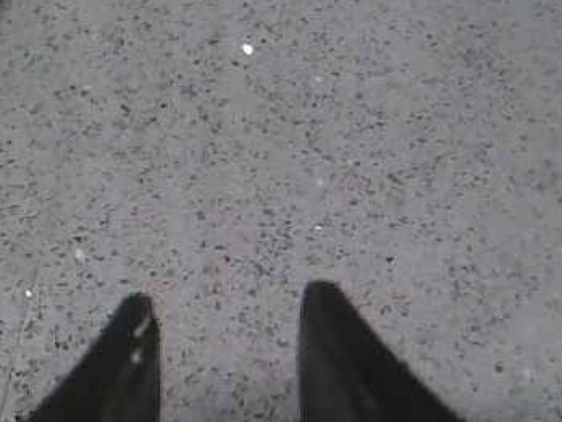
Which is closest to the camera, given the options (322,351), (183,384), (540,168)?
(322,351)

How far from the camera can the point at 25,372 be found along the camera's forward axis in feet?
0.81

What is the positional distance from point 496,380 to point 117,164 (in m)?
0.15

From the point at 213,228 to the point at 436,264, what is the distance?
7.9cm

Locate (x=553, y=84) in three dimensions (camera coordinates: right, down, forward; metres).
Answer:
(0.112, -0.052, 0.335)

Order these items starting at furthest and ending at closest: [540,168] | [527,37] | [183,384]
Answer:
1. [527,37]
2. [540,168]
3. [183,384]

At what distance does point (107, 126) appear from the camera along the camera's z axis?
0.29 m

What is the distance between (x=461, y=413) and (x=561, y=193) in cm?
9.7

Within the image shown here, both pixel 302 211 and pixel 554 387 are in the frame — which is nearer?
pixel 554 387

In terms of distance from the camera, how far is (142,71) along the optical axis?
0.31m

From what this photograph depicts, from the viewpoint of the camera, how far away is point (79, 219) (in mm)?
275

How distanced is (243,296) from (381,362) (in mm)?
179

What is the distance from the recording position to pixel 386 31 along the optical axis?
33.9 centimetres

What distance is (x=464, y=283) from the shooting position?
284 mm

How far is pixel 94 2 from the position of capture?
1.066ft

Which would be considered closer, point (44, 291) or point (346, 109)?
point (44, 291)

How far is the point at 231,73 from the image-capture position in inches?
12.44

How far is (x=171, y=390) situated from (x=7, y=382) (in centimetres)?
5.0

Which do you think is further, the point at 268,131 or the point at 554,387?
the point at 268,131

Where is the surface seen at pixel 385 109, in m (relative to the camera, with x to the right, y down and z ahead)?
(0.041, -0.041, 0.317)

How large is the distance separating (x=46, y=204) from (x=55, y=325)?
0.146ft

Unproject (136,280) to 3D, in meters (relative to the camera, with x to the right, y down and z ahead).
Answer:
(-0.048, 0.023, 0.267)

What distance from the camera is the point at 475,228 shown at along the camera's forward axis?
0.29 meters
